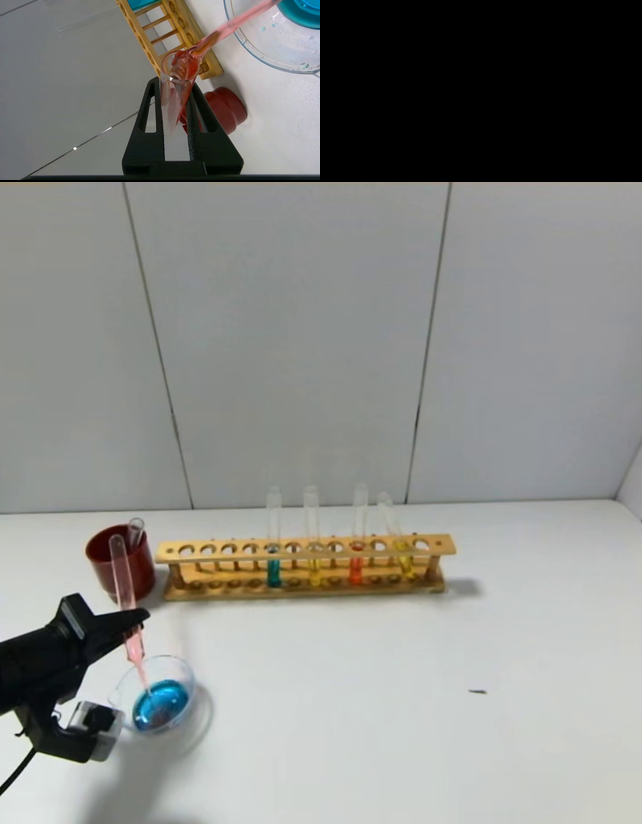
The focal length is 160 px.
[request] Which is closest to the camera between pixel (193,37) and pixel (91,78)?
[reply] pixel (193,37)
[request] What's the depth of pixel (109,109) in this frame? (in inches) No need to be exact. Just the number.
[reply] 18
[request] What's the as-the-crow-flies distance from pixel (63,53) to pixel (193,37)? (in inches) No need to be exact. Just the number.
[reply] 14
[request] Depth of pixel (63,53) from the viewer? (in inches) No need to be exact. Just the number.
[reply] 17
